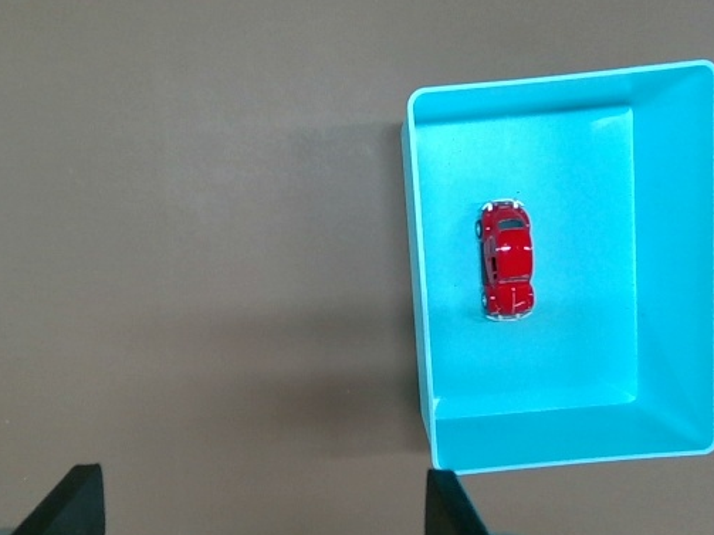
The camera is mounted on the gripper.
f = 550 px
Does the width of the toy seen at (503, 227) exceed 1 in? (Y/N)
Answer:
Y
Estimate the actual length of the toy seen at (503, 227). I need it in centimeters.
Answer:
Roughly 11.1 cm
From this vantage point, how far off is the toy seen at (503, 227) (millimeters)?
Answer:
Roughly 503 mm
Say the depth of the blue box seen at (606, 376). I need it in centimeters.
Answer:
Roughly 55.2 cm
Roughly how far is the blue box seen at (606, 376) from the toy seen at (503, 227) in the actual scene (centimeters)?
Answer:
Roughly 19.7 cm
